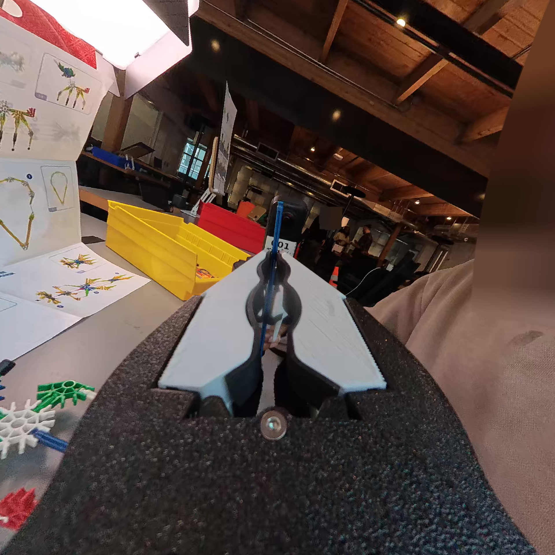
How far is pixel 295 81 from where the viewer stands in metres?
3.461

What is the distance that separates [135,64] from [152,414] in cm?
72.7

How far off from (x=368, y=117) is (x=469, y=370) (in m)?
4.365

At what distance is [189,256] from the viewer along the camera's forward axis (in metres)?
0.425

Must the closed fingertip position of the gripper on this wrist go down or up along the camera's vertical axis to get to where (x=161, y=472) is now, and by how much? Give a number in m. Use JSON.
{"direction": "down", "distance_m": 0.052}

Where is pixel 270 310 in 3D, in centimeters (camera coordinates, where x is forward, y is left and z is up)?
(16.5, 0.5, -2.3)

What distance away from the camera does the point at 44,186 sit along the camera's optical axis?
347 mm

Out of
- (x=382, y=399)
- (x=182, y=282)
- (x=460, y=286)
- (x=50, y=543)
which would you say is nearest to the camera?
(x=50, y=543)

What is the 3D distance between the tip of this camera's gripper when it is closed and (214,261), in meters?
0.528

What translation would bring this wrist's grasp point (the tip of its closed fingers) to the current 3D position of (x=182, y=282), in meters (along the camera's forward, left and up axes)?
(0.292, 0.182, -0.024)

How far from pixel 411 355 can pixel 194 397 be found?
6.5 cm

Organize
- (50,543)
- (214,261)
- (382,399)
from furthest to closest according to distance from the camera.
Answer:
(214,261)
(382,399)
(50,543)

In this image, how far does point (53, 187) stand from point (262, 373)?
0.428m

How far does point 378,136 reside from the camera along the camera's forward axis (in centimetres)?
367.7

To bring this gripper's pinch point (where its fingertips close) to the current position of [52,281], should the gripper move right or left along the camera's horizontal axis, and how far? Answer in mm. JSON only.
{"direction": "left", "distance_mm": 331}

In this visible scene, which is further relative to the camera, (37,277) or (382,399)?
(37,277)

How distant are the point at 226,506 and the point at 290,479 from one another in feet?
0.040

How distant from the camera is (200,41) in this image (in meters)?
3.326

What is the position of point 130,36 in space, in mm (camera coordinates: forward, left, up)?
(458, 289, 474)

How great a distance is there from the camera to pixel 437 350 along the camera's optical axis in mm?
305

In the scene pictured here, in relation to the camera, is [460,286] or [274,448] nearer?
[274,448]

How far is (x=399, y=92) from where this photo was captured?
333.5 cm

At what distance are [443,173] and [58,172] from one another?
4.852 m

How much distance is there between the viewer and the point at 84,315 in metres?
0.306

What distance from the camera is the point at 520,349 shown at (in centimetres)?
22.7

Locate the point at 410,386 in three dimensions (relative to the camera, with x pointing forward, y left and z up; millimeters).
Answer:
(64, -37, -30)
